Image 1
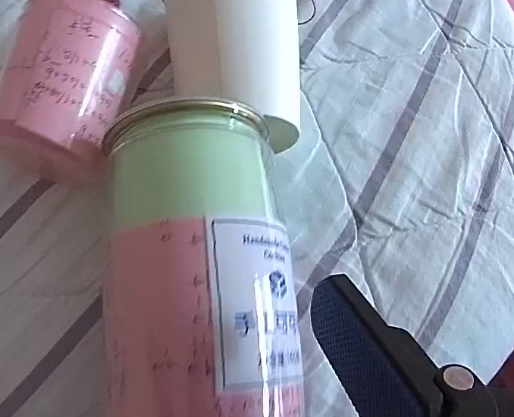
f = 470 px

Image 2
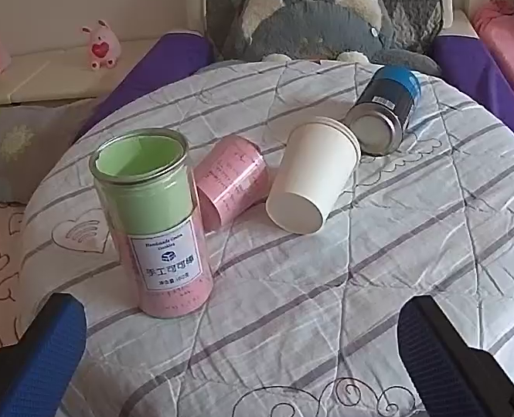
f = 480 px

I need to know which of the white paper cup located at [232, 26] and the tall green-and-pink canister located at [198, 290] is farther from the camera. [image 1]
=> the white paper cup
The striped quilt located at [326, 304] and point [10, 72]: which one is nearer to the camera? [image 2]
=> the striped quilt located at [326, 304]
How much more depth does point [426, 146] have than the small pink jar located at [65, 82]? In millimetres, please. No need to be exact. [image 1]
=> 71 millimeters
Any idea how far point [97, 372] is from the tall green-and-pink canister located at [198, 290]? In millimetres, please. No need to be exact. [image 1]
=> 77 millimeters
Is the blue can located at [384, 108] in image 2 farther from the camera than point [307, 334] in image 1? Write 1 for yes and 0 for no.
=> 1
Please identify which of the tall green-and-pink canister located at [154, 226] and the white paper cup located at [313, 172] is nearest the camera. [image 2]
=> the tall green-and-pink canister
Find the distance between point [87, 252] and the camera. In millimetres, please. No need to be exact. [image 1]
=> 195 millimeters
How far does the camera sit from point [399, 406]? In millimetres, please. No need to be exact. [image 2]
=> 300 millimeters
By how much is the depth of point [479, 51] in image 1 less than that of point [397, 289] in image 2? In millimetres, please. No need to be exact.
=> 86 millimeters
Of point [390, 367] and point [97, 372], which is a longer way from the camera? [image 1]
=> point [97, 372]
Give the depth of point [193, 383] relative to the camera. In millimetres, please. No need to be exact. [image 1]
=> 125 millimeters
